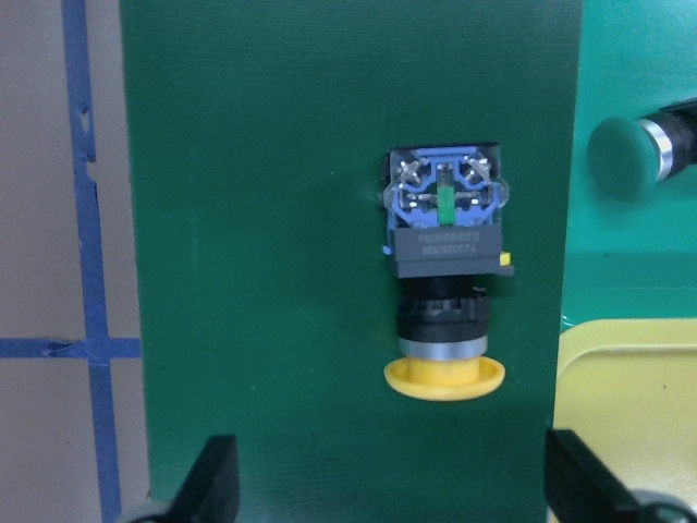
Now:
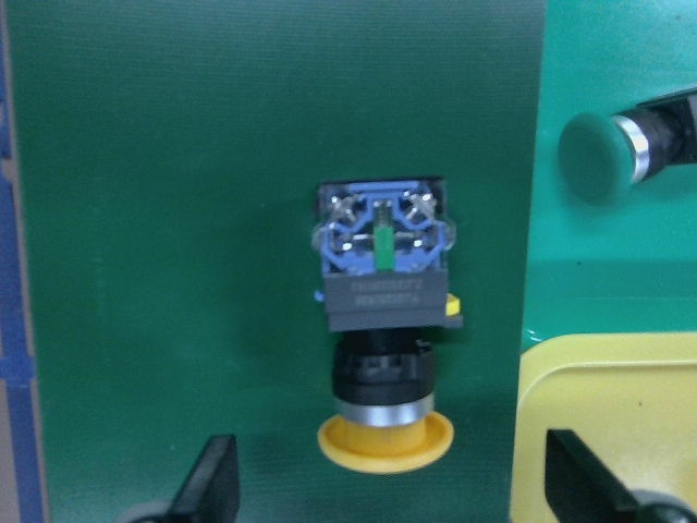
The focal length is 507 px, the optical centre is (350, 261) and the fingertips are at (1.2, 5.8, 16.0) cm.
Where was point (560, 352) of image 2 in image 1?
[591, 335]
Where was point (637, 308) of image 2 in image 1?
[661, 297]
